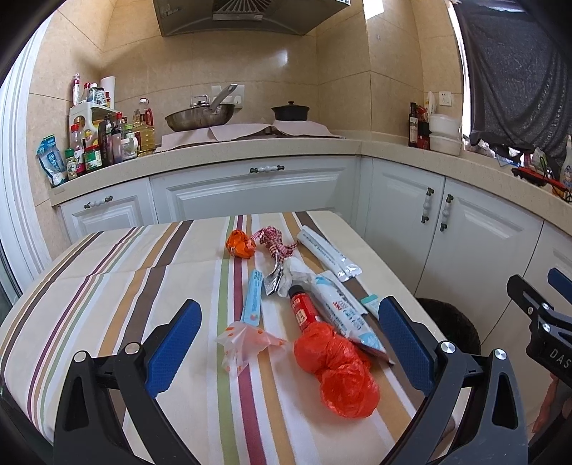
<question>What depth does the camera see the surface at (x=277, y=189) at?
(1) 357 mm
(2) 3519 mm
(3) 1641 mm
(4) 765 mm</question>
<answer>4</answer>
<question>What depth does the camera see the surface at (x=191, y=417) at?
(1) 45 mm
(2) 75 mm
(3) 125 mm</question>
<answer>3</answer>
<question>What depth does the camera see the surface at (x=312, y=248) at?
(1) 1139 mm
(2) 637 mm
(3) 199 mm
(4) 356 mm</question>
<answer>4</answer>
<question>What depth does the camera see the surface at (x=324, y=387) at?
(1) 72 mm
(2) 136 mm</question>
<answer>2</answer>
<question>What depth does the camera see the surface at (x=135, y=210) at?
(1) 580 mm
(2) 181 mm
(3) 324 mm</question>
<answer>1</answer>
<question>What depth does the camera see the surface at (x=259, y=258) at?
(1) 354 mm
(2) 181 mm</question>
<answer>1</answer>
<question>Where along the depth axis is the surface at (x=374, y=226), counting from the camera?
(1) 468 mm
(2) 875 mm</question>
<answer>2</answer>
